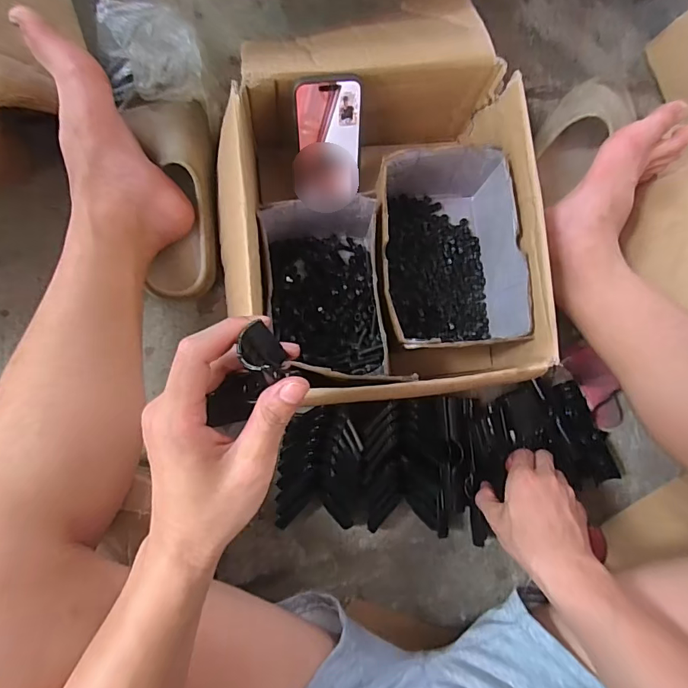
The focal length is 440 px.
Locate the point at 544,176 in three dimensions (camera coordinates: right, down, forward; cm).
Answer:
(25.6, -21.4, 56.7)

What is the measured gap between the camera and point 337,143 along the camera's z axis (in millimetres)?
487

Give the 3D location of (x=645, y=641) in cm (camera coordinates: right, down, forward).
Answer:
(22.4, 22.1, 33.0)

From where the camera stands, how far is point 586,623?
35.2cm

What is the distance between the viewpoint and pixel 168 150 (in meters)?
0.466

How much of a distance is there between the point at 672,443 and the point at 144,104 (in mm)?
651

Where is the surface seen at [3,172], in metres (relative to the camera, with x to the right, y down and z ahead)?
(-0.393, -0.198, 0.512)

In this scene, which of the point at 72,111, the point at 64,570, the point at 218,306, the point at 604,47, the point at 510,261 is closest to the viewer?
the point at 64,570

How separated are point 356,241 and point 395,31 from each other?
227 mm

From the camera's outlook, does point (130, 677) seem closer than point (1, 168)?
Yes

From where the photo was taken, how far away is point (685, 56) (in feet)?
1.956

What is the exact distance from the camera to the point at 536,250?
45.7cm

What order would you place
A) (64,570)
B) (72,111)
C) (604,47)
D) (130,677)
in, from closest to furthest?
(130,677) → (64,570) → (72,111) → (604,47)

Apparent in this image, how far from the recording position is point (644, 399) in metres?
0.434

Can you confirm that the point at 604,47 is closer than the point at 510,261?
No

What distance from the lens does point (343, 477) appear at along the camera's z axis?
476 millimetres

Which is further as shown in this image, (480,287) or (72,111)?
(480,287)

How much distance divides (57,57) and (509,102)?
0.440m

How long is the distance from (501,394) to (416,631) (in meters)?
0.300

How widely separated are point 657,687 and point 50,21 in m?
0.810

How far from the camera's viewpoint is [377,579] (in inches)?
20.82

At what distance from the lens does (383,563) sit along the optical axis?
532 millimetres

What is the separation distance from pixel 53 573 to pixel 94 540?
0.055m
